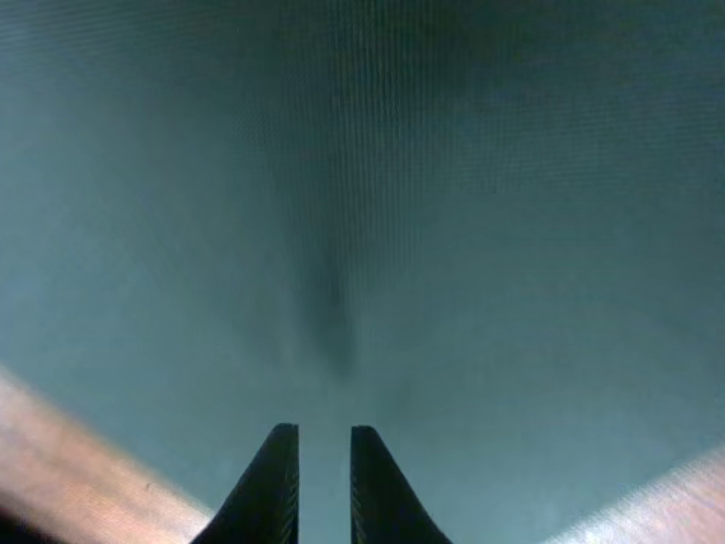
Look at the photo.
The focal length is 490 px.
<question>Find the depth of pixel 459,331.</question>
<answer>Pixel 459,331 lies at roughly 0.187 m from the camera.</answer>
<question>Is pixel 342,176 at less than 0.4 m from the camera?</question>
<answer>yes</answer>
